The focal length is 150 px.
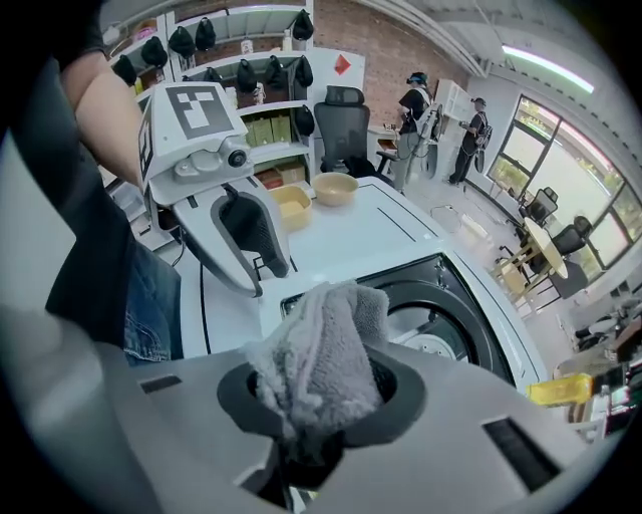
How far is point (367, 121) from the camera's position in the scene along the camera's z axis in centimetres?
111.8

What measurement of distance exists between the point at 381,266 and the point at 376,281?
0.90 inches

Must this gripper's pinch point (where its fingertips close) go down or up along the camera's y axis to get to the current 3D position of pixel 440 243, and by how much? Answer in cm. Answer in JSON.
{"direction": "up", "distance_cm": 7.7}

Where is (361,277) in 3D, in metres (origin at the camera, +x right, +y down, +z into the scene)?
(0.041, 0.019, 0.161)

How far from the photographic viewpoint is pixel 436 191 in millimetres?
2147

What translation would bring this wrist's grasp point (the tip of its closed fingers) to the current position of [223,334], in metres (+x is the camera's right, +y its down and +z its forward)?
(-0.150, 0.065, 0.093)

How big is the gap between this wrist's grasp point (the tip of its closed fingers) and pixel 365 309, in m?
0.042

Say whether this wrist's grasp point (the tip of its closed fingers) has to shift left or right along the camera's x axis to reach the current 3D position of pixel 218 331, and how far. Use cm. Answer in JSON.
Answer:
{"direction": "left", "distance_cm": 16.1}

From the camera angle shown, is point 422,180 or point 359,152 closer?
point 359,152

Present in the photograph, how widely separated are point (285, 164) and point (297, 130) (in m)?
0.571

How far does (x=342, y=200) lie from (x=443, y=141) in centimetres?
340.3

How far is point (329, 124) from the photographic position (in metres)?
1.045

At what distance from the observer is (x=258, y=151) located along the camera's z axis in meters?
1.258

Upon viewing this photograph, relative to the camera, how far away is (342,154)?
1.231m

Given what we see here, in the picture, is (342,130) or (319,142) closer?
(342,130)

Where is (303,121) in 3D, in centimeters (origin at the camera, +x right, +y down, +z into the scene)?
(-17.4, -120.7, 106.0)

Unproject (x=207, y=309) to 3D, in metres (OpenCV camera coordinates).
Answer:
(-0.202, 0.087, 0.220)

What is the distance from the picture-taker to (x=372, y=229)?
33.6 cm

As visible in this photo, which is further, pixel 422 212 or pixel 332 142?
pixel 332 142

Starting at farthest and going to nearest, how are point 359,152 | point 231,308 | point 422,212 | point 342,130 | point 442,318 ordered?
point 359,152 → point 342,130 → point 422,212 → point 231,308 → point 442,318

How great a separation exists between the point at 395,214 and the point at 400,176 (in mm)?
1908

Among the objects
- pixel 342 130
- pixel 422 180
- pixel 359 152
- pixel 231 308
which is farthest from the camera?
pixel 422 180

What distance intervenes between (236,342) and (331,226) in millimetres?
289

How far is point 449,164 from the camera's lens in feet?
7.558

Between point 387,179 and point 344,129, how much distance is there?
0.598 metres

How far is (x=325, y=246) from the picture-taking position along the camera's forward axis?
12.01 inches

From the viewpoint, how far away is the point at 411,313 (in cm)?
12.7
